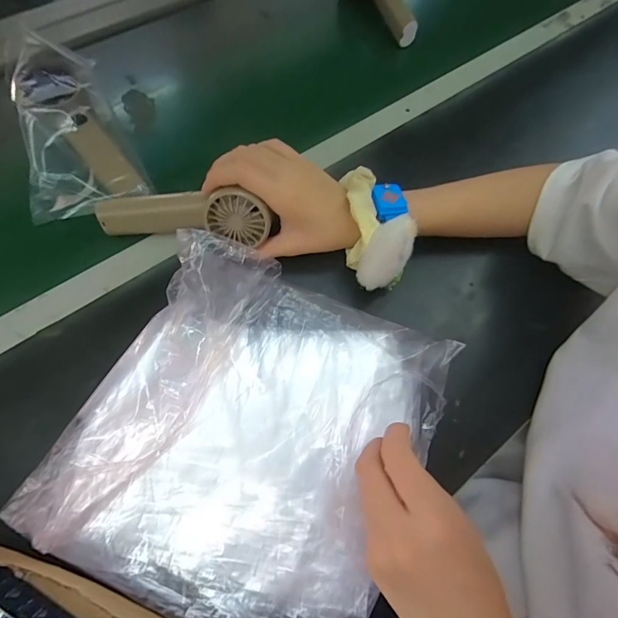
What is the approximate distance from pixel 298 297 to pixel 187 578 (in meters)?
0.220

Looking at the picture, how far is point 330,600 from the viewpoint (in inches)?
10.30

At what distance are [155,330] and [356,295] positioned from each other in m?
0.177

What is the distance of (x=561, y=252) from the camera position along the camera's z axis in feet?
1.103

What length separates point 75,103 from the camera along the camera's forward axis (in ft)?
1.195

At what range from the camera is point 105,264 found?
1.124 ft

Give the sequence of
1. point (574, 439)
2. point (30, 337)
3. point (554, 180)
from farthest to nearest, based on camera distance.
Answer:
point (554, 180) → point (30, 337) → point (574, 439)

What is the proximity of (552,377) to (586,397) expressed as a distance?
0.131 feet

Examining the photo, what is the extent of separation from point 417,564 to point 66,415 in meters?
0.261

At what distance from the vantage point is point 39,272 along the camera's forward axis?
0.397 metres

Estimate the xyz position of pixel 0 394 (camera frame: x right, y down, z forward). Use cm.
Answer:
(-23.8, 6.6, 29.6)

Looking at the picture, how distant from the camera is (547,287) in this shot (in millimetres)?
368

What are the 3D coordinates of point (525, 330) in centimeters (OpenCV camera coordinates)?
(20.0, 2.0, 35.5)

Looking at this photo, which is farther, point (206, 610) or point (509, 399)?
point (509, 399)

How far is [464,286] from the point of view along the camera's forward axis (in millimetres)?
367

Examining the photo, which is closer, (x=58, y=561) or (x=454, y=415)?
(x=58, y=561)

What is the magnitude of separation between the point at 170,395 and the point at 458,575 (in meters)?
0.211

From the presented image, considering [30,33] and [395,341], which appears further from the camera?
[30,33]

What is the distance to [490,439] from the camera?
314mm

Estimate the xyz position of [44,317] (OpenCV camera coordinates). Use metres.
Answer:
(-0.221, 0.007, 0.320)

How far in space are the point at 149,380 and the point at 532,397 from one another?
31.6cm

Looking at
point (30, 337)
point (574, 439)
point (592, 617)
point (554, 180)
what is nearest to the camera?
point (592, 617)

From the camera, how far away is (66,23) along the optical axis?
0.515 meters
